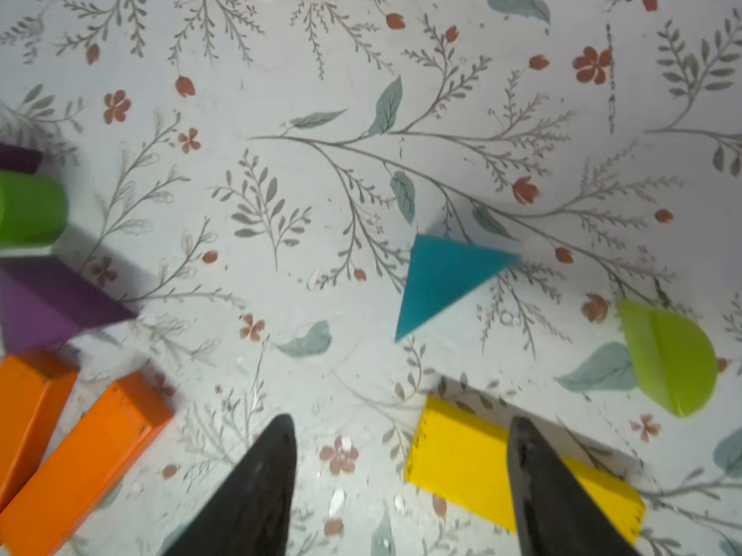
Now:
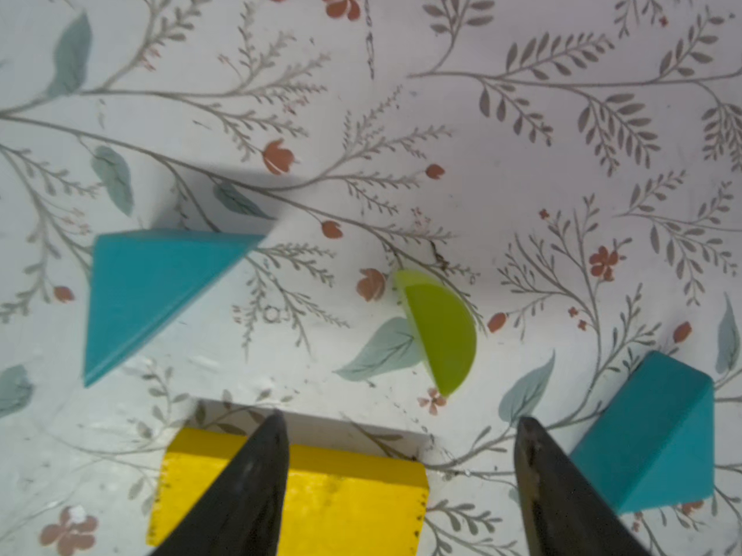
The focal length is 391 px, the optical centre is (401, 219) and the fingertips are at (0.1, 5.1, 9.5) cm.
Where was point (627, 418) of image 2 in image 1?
out of view
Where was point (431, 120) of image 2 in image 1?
[664, 170]
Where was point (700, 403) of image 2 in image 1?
out of view
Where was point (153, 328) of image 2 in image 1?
[433, 314]
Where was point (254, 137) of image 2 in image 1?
[508, 173]
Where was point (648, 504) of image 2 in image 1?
out of view
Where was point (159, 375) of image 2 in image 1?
[415, 349]
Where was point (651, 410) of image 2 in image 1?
out of view
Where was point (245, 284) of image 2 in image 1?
[489, 289]
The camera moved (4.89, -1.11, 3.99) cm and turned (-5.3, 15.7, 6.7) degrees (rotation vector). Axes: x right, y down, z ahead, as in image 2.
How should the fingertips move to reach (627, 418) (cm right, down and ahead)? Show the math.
Match in image 1: out of view, so can't triangulate
Depth by eye ≈ 15.5 cm
Right of the camera ≈ 9.0 cm
Down from the camera ≈ 7.4 cm
Offset = (right, down, depth) − fingertips = (9.0, 7.4, 15.5) − (0.1, 5.1, 9.5) = (8.9, 2.3, 6.0) cm
Would closing now pinch that exact spot? no
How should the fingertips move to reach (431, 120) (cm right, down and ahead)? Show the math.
Match in image 1: (664, 170)
Lens distortion: small
Corrected for the turn = (664, 170) rotated by (5.3, -15.7, -6.7) degrees = (525, 120)
Parallax in x = 525 − 431 = 94 px
Pixels from centre = 525 − 401 = 124 px
Depth = (focal length × move right − pixels from centre × move ahead) / parallax = (391 × 4.89 − 124 × 3.99) / 94 = (1911.99 − 494.76) / 94 = 1417.23 / 94 = 15.1 cm
Right of the camera ≈ 1.2 cm
Down from the camera ≈ -3.6 cm
Offset = (right, down, depth) − fingertips = (1.2, -3.6, 15.1) − (0.1, 5.1, 9.5) = (1.1, -8.7, 5.6) cm
Would closing now pinch that exact spot? no
